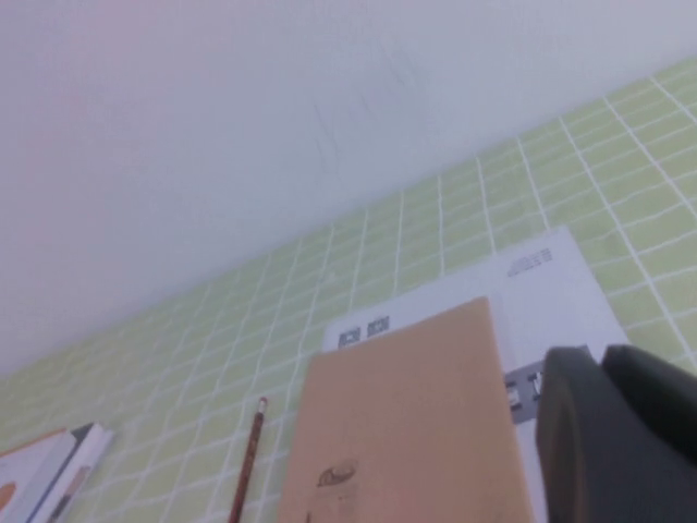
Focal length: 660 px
Query: what is distance of the surface at column 260, row 264 to the camera
(Unit: m) Return JSON.
Result: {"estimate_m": 0.847}
Query: Nearer to camera: the pencil at column 248, row 459, or the wall at column 219, row 131? Return JSON.
Result: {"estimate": "pencil"}
Query: How far is the white book at column 545, row 283 to the wall at column 219, row 131? (Unit: m) Return JSON.
Result: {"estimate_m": 0.474}
Query: Looking at this photo, what's the depth of the white book at column 545, row 283? (Unit: m) Return JSON.
Result: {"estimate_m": 0.451}
Query: What depth would a depth sensor at the camera report for the surface at column 155, row 506? (Unit: m) Return JSON.
Result: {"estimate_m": 0.521}
Query: farther from camera: the surface at column 349, row 341 or the surface at column 375, row 156? Return JSON.
Result: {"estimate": "surface at column 375, row 156"}
Query: Where along the depth axis is the surface at column 229, row 50, counting from the camera? (Unit: m) Return JSON.
Result: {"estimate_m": 0.734}
